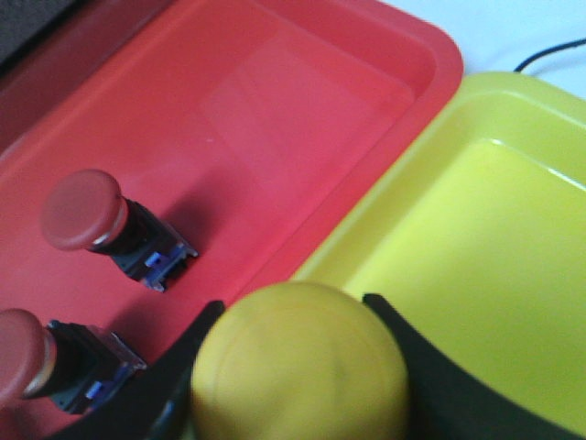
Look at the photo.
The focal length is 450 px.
1. Tell me the distance from the viewpoint to the yellow tray at (476, 239). Roughly is fine.
23 cm
2. What's the additional depth of the red tray at (229, 109) compared with the yellow button at (298, 363)? Roughly is fine.
22 cm
3. How much further from the camera does the point at (233, 161) appear to be than the point at (167, 421)? Roughly is fine.
21 cm
4. Tell me the distance from the camera to the point at (271, 296). Roughly is fine.
8 cm
5. Length of the straight line joining the yellow button at (298, 363) and the red tray at (229, 109)? Roughly is fine.
25 cm
6. What's the additional depth of the point at (121, 236) compared with the point at (230, 335)? Roughly is fine.
13 cm
7. is the camera less than 2.9 cm away from the point at (459, 418)
True or false?
false
8. What's the camera's distance to the point at (463, 393)? Roughly is fine.
7 cm
